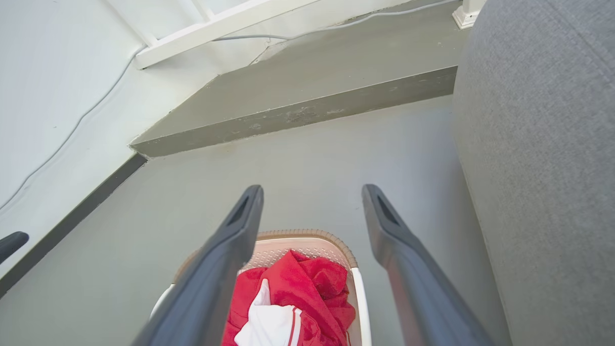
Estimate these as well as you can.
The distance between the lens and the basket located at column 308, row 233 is 0.332 metres.
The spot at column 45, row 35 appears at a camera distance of 0.532 metres.
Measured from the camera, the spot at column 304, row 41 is 0.749 metres away.
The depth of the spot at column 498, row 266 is 0.249 metres.
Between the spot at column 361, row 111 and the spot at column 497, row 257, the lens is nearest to the spot at column 497, row 257.
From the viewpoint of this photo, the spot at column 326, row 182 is 0.529 metres away.
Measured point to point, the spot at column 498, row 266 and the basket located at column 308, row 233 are 0.210 metres apart.
